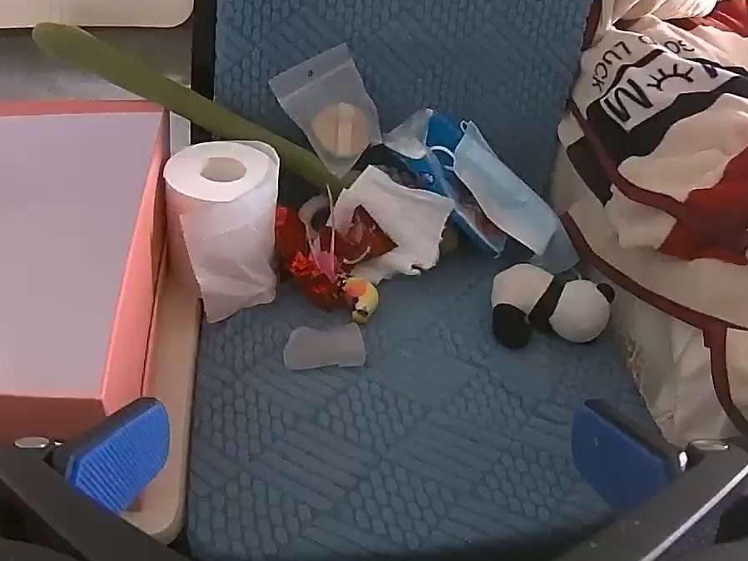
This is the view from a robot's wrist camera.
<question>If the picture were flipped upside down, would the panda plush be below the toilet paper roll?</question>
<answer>no</answer>
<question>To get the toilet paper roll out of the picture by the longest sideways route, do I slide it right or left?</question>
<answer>right</answer>
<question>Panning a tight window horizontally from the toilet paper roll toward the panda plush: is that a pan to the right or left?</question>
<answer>right</answer>
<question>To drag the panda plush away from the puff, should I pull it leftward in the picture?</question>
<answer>no</answer>
